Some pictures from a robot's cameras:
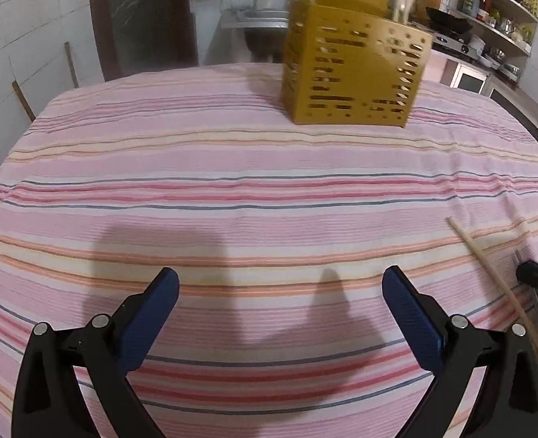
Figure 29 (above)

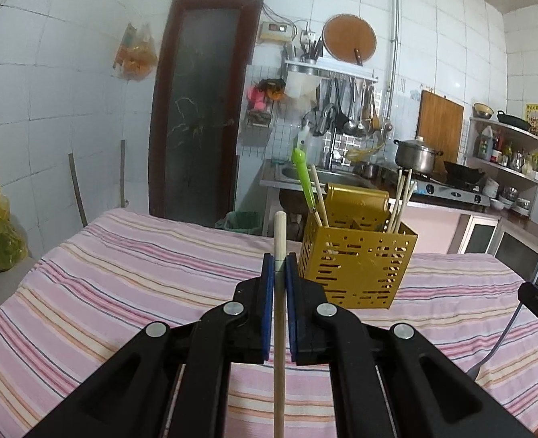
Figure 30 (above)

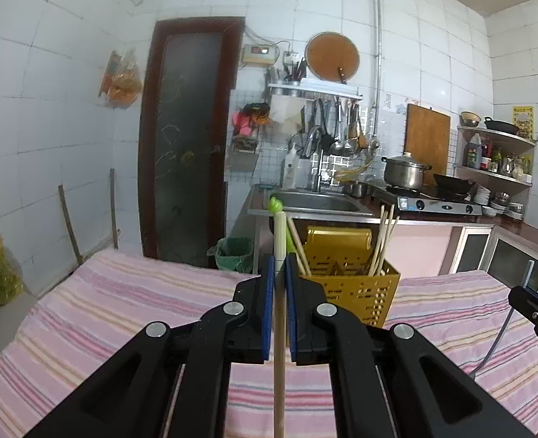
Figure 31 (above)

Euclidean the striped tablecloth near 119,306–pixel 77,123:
131.6 centimeters
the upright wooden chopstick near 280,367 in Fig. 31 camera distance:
10.7 centimeters
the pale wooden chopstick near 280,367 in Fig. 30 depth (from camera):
10.7 centimeters
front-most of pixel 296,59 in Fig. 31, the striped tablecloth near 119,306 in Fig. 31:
the striped tablecloth near 119,306 in Fig. 31
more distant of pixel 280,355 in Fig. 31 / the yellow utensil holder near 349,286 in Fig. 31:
the yellow utensil holder near 349,286 in Fig. 31
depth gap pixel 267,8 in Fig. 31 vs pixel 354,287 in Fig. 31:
91.8 centimeters
